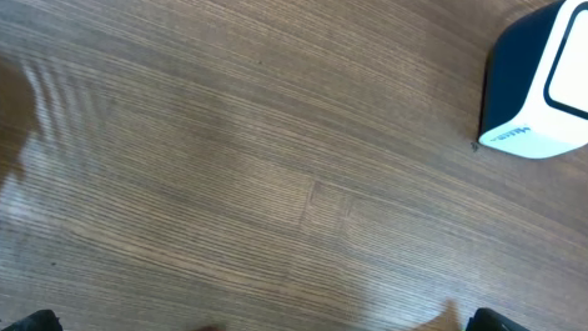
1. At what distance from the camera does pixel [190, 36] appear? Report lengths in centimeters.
31.4 cm
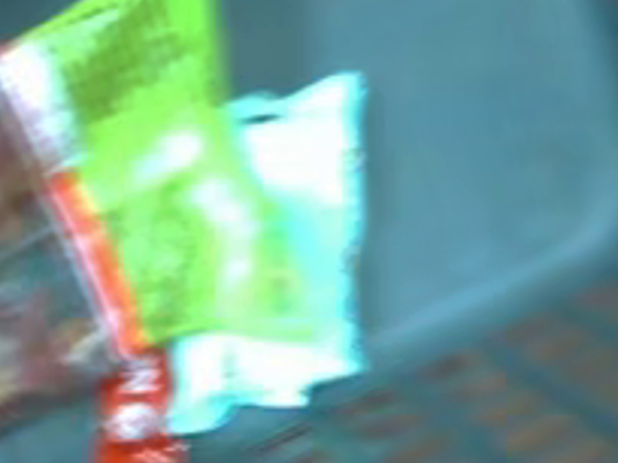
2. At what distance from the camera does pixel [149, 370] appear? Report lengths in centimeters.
36.1 cm
